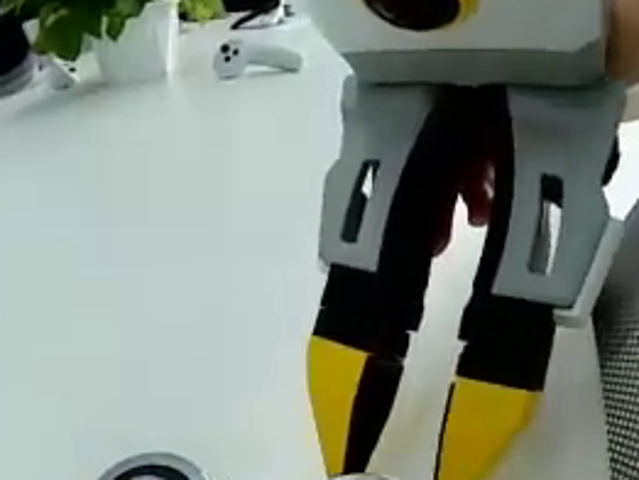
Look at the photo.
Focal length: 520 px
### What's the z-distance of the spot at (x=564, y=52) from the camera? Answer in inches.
Around 4.3 inches.

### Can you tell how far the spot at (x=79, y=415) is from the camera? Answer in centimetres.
Around 18.2 centimetres.

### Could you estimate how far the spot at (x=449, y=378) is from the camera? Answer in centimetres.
Around 18.9 centimetres.

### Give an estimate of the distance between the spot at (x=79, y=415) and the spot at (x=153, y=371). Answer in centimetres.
Around 3.7 centimetres.

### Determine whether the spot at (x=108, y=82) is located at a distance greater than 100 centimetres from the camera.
No.

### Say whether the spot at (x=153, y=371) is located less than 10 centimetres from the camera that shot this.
No.

